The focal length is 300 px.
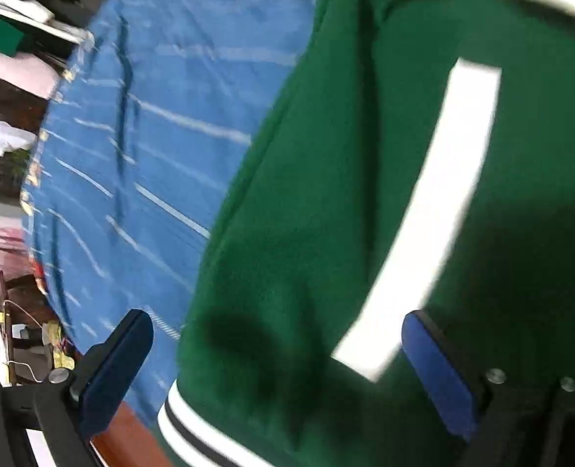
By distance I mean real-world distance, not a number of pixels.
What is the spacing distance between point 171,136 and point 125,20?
315 mm

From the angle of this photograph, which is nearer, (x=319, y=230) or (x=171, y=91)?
(x=319, y=230)

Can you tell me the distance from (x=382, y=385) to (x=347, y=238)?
63mm

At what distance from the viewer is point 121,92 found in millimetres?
266

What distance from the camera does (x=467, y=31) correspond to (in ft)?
0.356

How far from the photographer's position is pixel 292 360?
119mm

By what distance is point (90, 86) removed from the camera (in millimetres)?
314

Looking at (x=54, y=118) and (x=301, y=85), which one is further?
(x=54, y=118)

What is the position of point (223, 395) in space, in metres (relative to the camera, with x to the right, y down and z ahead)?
(-0.028, 0.072, 0.117)

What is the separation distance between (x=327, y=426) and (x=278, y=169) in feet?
0.375

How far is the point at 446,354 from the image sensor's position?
74 millimetres

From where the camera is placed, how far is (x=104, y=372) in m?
0.068

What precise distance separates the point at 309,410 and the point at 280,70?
0.193m

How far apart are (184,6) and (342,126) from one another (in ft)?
0.939

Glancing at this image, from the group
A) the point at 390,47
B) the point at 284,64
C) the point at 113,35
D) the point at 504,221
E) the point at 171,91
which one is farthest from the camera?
the point at 113,35

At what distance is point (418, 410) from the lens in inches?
3.73

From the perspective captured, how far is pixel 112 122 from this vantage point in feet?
0.851

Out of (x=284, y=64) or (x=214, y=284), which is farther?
(x=284, y=64)

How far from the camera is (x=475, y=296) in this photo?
9.8cm

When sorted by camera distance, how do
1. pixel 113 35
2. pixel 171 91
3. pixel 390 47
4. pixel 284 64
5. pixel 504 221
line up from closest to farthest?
pixel 504 221 → pixel 390 47 → pixel 284 64 → pixel 171 91 → pixel 113 35

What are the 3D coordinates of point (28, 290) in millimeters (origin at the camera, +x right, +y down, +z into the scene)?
(-1323, 309, 1089)

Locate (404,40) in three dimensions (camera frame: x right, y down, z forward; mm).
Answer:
(62, -99, 124)

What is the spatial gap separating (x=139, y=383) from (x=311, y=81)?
22.8 centimetres
